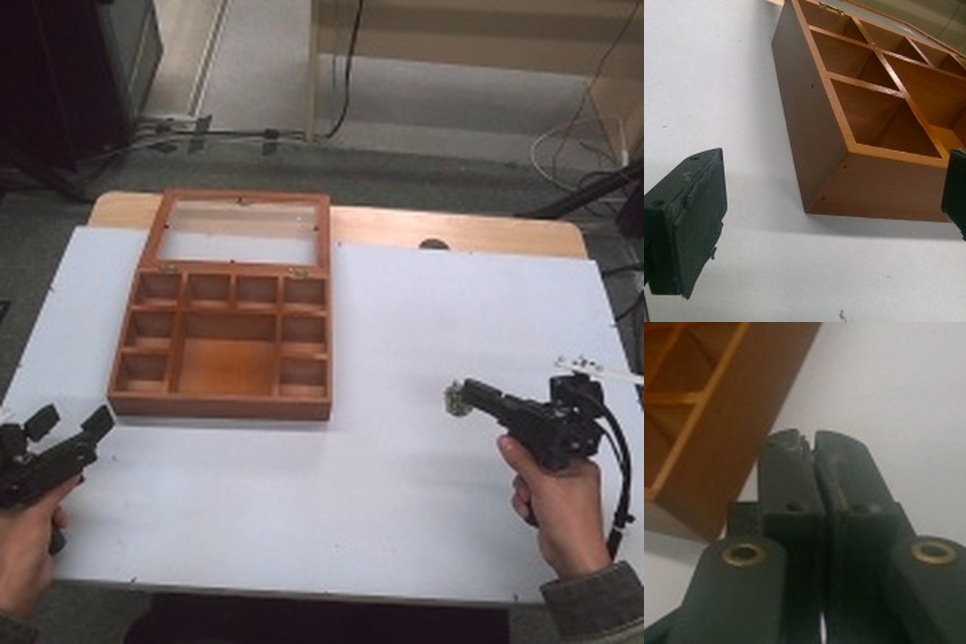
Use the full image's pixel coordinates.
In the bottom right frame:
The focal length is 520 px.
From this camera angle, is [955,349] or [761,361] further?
[761,361]

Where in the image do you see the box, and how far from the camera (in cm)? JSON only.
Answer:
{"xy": [649, 396], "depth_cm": 29.7}

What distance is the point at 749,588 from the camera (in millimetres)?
70

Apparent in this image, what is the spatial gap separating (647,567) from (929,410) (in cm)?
17.9

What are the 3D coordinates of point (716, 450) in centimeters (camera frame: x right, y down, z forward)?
(-4.8, -1.7, 27.1)

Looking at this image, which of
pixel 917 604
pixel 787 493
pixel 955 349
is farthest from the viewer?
pixel 955 349

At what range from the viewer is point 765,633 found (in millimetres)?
61

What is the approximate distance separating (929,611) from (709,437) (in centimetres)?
21.5

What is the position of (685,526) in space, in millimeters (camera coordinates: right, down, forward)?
(-63, 23, 264)

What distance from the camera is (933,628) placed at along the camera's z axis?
6.3cm

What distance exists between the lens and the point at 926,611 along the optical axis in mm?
66

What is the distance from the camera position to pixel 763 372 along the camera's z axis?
297mm

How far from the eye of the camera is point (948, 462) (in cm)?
23.6

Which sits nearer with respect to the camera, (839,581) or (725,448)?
(839,581)

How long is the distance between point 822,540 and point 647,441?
0.793 ft

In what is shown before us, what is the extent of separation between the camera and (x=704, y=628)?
2.42 inches

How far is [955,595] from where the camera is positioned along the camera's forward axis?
2.71 inches

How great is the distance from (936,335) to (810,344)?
0.274 feet
